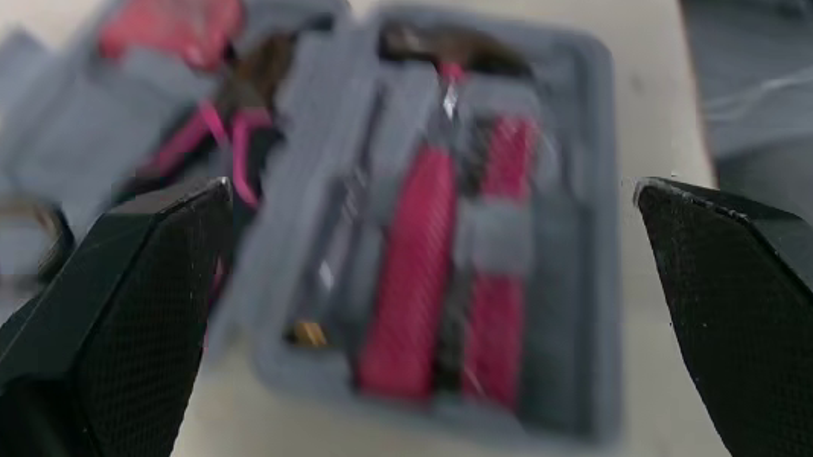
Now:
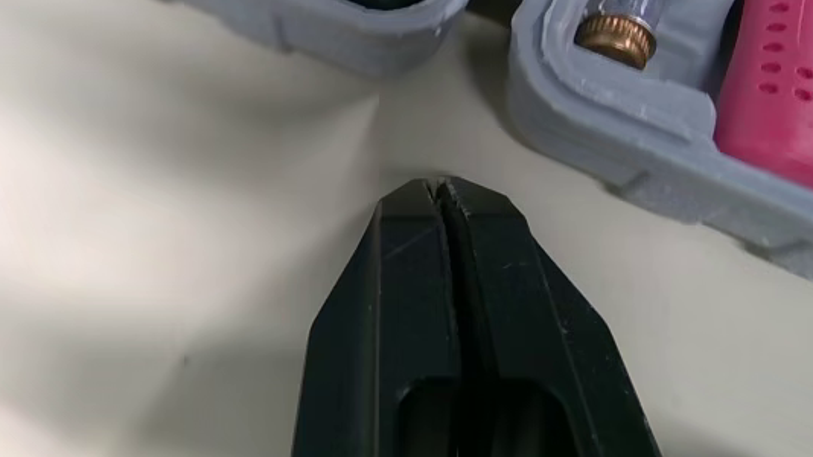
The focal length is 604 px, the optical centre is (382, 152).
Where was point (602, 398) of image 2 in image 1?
on the gripper
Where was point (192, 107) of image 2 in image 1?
hidden
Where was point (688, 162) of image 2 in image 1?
[315, 407]
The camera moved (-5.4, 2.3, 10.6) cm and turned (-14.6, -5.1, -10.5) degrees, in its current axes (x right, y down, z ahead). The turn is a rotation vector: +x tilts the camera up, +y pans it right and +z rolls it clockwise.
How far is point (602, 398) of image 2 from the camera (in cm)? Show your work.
Match in image 1: it moves with the camera, so can't triangulate
Estimated depth ≈ 5.6 cm
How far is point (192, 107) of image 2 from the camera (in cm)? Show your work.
Match in image 1: hidden, so can't triangulate
Estimated depth ≈ 11.0 cm
